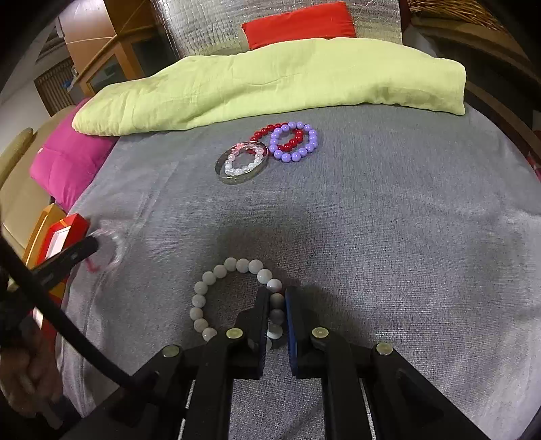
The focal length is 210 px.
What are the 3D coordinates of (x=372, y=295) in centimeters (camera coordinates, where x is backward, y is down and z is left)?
(-11.4, 3.5, -6.0)

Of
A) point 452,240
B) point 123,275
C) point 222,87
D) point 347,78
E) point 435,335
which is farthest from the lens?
point 222,87

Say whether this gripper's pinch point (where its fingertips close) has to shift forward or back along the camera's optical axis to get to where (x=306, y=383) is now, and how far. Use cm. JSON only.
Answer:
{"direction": "back", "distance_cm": 3.5}

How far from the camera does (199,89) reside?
27.0 centimetres

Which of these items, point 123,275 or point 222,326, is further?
point 123,275

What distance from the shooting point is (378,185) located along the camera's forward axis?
15.8 centimetres

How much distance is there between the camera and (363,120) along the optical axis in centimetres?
22.2

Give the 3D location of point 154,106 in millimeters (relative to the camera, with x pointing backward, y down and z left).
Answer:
(-283, -248, 224)

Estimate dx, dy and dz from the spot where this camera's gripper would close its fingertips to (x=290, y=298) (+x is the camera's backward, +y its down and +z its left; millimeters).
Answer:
(25, -6, -8)

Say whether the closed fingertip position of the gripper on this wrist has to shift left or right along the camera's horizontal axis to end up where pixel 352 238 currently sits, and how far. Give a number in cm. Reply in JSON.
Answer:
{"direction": "right", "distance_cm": 5.4}

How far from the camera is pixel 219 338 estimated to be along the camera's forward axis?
2.86 inches

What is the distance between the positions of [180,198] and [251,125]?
0.497 ft

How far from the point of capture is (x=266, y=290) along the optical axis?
0.371ft

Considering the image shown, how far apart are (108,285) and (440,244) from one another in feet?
1.02

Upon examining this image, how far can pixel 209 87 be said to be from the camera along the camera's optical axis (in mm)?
269

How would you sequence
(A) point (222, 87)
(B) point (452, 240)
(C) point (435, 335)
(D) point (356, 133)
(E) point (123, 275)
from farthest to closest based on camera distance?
(A) point (222, 87), (D) point (356, 133), (E) point (123, 275), (B) point (452, 240), (C) point (435, 335)

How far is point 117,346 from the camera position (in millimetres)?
128

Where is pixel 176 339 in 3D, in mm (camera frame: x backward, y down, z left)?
(-124, 71, 70)

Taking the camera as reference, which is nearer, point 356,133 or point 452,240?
point 452,240

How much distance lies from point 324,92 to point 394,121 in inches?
4.35

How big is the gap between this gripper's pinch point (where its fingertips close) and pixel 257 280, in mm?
16

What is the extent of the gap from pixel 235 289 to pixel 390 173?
6.49 inches

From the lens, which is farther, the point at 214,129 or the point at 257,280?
the point at 214,129

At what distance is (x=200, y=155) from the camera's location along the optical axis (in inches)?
9.93

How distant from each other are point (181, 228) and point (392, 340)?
0.624 ft

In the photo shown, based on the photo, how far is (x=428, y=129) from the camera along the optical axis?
19.5 cm

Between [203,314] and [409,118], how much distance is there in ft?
1.11
